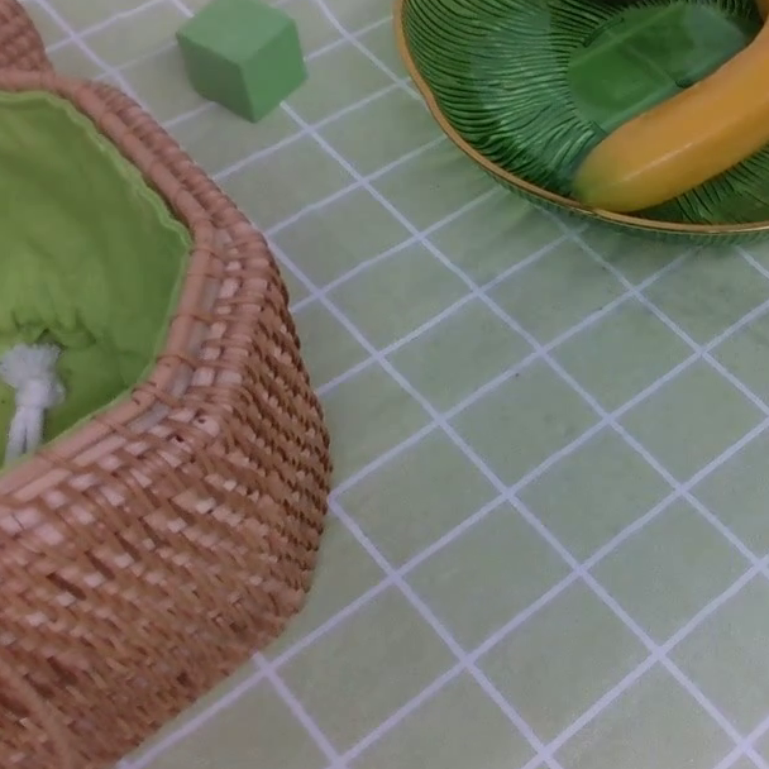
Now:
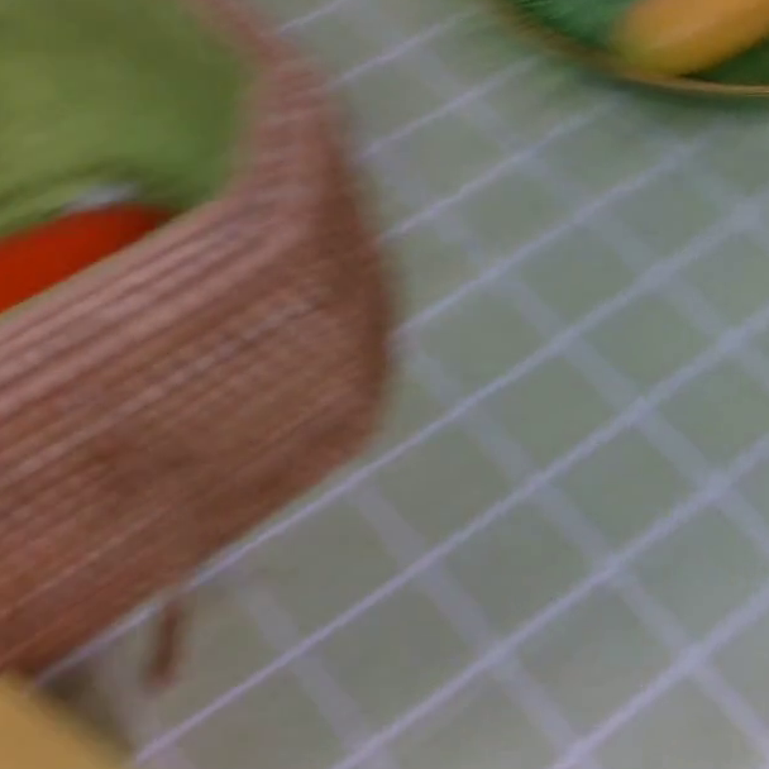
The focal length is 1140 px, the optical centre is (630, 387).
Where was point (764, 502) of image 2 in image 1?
[721, 669]
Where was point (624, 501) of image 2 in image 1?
[574, 669]
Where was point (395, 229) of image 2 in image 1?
[342, 375]
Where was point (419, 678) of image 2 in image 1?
out of view
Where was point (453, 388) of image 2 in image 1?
[399, 545]
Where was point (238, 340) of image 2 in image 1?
[154, 530]
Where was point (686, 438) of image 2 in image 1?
[640, 597]
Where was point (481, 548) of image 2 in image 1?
[421, 723]
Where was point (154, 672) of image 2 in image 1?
out of view
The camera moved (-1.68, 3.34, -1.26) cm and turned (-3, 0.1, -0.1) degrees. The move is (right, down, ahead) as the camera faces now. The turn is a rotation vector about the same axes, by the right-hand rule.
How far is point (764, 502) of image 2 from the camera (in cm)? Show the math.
In image 1: (721, 669)
Lens distortion: small
Corrected for the turn = (721, 669) rotated by (3, -0.1, 0.1) degrees = (718, 607)
Shift in y = 607 - 502 = 105 px
Pixels from centre = 607 - 387 = 220 px
Depth = (focal length * move down - pixels from centre * move ahead) / shift = (1140 * 3.34 - 220 * (-1.26)) / 105 = (3807.6 - (-277.2)) / 105 = 4084.8 / 105 = 38.9 cm
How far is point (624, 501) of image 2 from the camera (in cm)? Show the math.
In image 1: (574, 669)
Lens distortion: small
Corrected for the turn = (574, 669) rotated by (3, -0.1, 0.1) degrees = (572, 606)
Shift in y = 606 - 501 = 105 px
Pixels from centre = 606 - 387 = 219 px
Depth = (focal length * move down - pixels from centre * move ahead) / shift = (1140 * 3.34 - 219 * (-1.26)) / 105 = (3807.6 - (-275.94)) / 105 = 4083.54 / 105 = 38.9 cm
